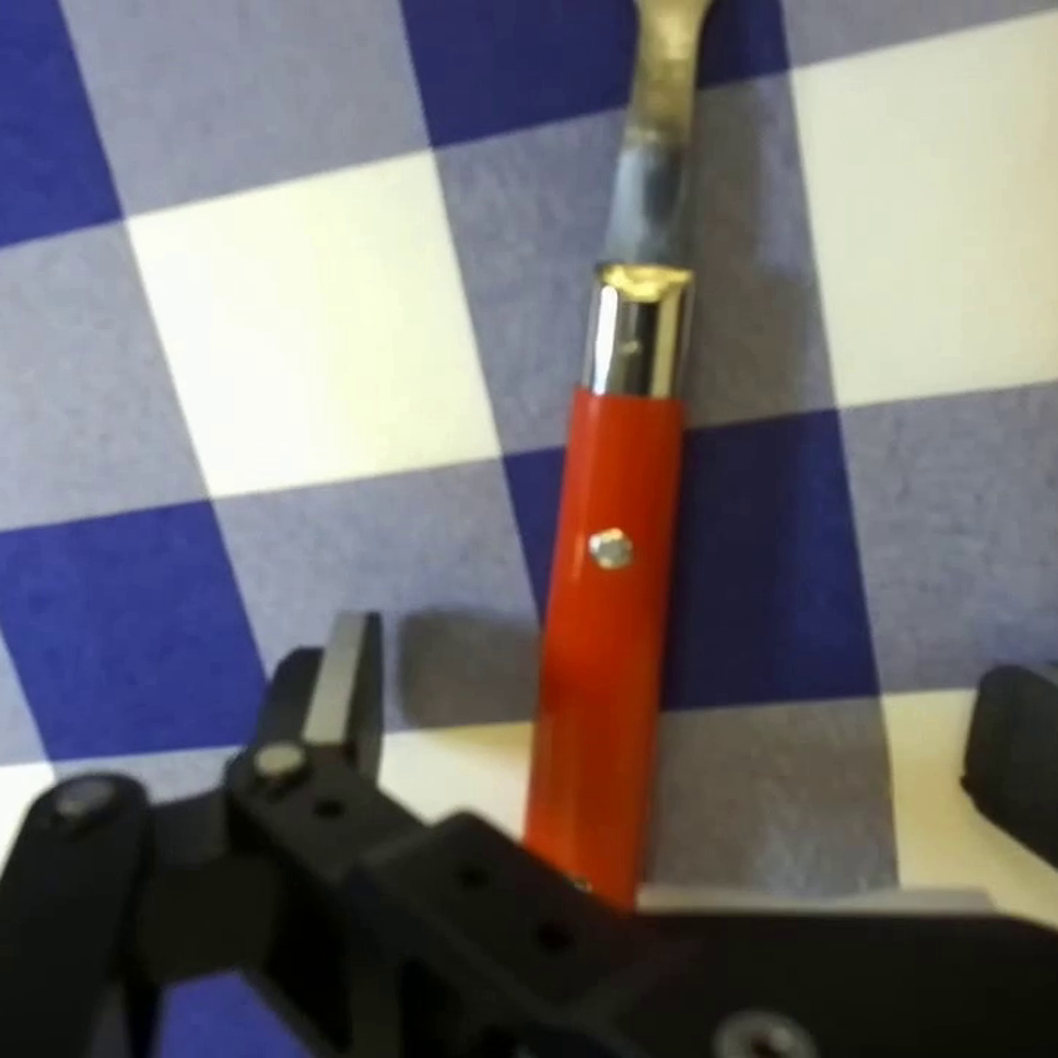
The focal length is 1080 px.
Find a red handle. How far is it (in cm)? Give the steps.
Location: (603, 644)
Opposite edges: (544, 643), (661, 655)
Size in the image = √((661 − 544)² + (655 − 643)²) = 118 px
Actual size ≈ 1.6 cm
Distance = focal length × actual size / size in the image = 1080 × 1.6 / 118 = 14.6 cm
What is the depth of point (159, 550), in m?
0.167
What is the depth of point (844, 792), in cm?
15.8
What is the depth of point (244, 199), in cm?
14.5
